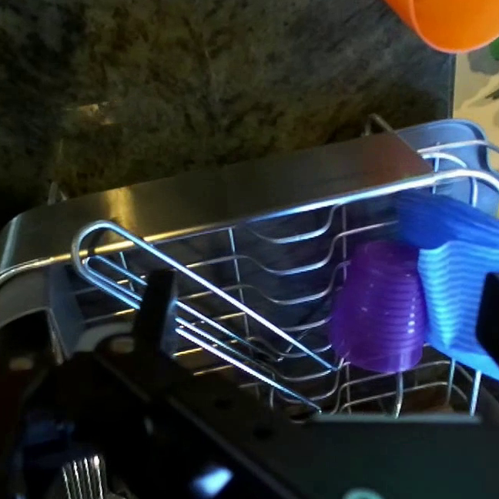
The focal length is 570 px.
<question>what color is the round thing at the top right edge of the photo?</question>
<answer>It's orange.</answer>
<question>The purple cup @ (380, 309), length end to end? Roughly is fine. Don't use digits.</question>
<answer>Ten centimetres</answer>
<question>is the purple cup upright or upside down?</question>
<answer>It's upside down in the rack.</answer>
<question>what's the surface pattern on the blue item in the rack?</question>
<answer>It has wavy ridges running across it.</answer>
<question>the purple cup @ (380, 309), width
Roughly is fine. Don't use digits.</question>
<answer>Seven centimetres</answer>
